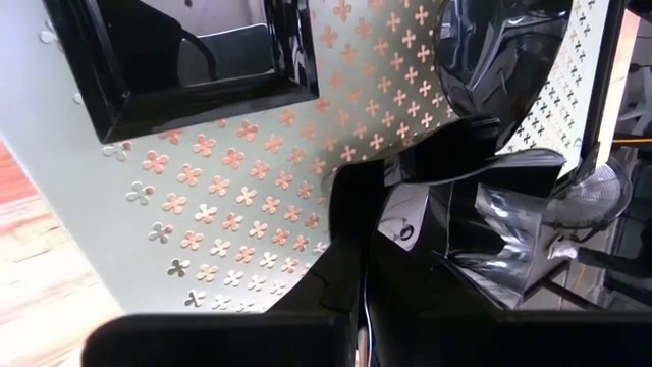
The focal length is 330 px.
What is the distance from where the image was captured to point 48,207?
96mm

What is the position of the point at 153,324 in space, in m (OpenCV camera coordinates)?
(-0.019, 0.015, 0.035)

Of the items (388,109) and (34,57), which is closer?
(34,57)

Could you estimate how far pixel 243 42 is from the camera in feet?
0.320

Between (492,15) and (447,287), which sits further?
(492,15)

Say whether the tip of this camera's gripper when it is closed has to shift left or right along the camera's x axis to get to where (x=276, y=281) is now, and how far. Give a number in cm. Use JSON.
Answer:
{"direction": "left", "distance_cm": 3.6}

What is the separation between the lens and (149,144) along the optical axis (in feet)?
0.342

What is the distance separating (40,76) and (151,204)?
4.5 centimetres

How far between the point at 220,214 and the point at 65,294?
0.188 metres

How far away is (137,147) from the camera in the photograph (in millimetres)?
103

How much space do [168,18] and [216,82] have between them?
19mm

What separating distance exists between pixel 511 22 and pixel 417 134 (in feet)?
0.211

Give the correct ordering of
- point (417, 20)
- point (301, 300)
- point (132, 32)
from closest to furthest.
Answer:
point (301, 300) < point (132, 32) < point (417, 20)

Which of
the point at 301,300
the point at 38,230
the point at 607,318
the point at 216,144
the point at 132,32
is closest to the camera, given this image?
the point at 607,318

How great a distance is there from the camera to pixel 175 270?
0.399 feet

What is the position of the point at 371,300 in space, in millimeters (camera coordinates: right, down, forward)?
(10, 31, 88)

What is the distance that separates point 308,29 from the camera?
0.102 m

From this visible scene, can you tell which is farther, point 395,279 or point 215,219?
point 215,219

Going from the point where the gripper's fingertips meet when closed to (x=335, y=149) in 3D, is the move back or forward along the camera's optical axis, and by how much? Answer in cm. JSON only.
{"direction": "forward", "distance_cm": 3.4}

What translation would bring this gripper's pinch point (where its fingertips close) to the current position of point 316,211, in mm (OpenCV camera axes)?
(-18, -6, 39)

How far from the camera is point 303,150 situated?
13.5 cm

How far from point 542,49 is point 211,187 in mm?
160

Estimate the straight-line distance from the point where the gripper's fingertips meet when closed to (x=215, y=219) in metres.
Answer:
0.057

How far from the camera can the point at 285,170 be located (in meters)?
0.134

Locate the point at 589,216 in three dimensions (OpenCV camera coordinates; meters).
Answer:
(1.335, 0.172, 1.702)

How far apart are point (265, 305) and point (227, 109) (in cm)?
9.2

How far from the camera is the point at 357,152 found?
0.150 metres
